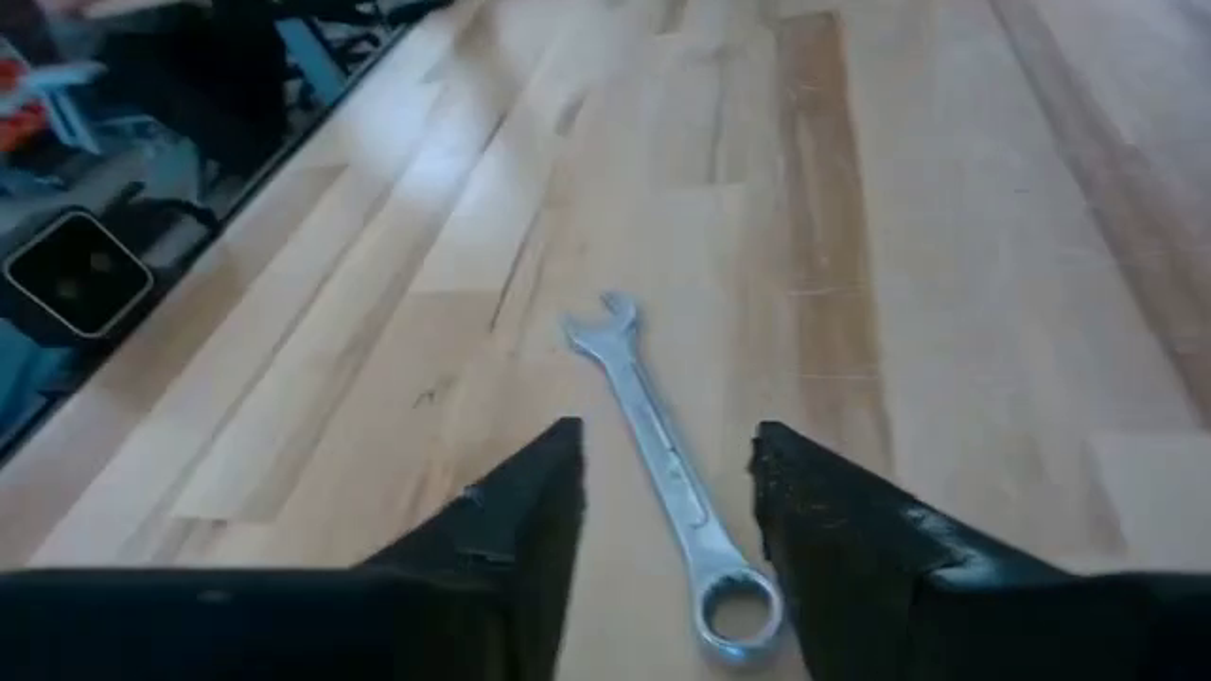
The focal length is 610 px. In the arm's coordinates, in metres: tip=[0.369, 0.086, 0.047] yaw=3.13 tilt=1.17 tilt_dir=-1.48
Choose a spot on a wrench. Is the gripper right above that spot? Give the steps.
Wrench: pixel (725, 577)
Spot straight below the gripper: (706, 573)
Offset right in the image ≈ 0.004 m
Offset up in the image ≈ -0.001 m
Image right, in the arm's axes = (cos(yaw), sin(yaw)) = (cos(3.13), sin(3.13)) = (-1.000, 0.012)
Image up, in the arm's axes = (-sin(yaw), cos(yaw)) = (-0.012, -1.000)
Move = offset right × image right + offset up × image up = 0.004 × (-1.000, 0.012) + (-0.001) × (-0.012, -1.000) = (-0.004, 0.001) m
New position = tip + move = (0.369, 0.086) + (-0.004, 0.001) = (0.365, 0.087) m
Distance to move = √((-0.004)² + 0.001²) = 0.004 m
Lined up (within 0.02 m)? 0.004 < 0.02, so yes
